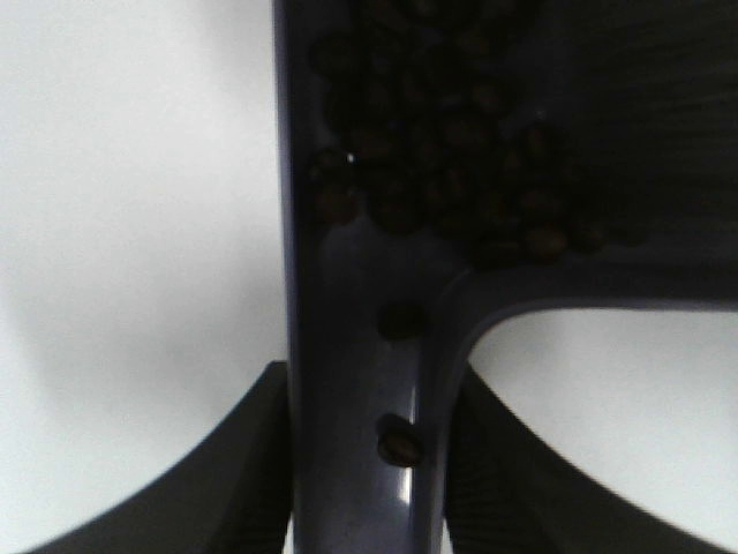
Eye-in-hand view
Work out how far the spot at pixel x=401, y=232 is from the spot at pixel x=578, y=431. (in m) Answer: The 3D distance between the spot at pixel x=401, y=232 and the spot at pixel x=578, y=431 comes to 0.062 m.
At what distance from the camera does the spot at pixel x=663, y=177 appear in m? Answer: The distance from the camera to the spot at pixel x=663, y=177 comes out to 0.125 m.
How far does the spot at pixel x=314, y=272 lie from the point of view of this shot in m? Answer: The spot at pixel x=314, y=272 has a depth from the camera of 0.129 m.
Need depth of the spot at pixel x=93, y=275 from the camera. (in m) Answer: The camera is separated from the spot at pixel x=93, y=275 by 0.125 m.
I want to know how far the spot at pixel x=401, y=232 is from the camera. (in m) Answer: From where the picture was taken, the spot at pixel x=401, y=232 is about 0.126 m away.
